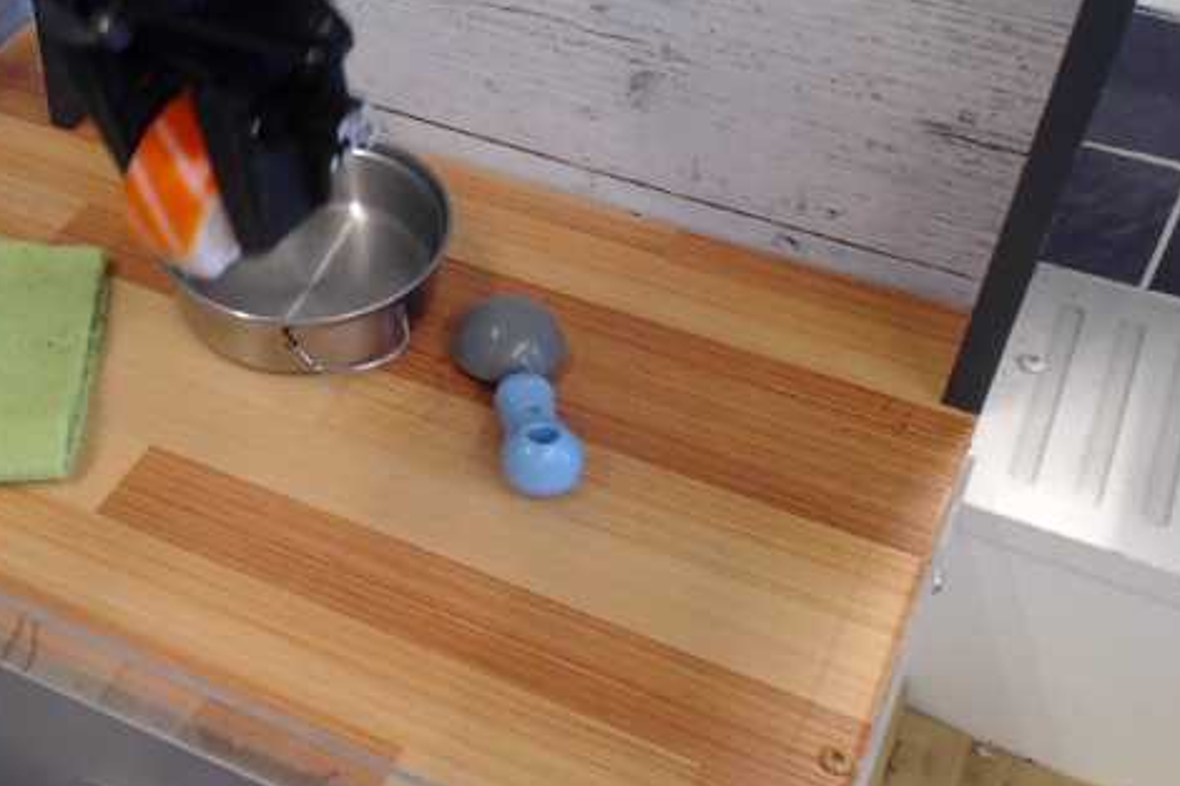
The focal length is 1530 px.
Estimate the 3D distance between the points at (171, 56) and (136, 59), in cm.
1.5
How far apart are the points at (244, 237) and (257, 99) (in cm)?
4.4
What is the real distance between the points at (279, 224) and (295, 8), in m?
0.06
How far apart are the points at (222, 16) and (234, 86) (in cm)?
1.5
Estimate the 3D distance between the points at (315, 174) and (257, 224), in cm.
2.2
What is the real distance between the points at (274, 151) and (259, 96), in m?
0.01
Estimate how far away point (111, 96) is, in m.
0.35
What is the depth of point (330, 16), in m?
0.30
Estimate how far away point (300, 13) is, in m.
0.30
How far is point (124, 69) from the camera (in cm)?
35.3
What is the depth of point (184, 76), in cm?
33.9
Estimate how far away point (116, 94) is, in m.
0.35
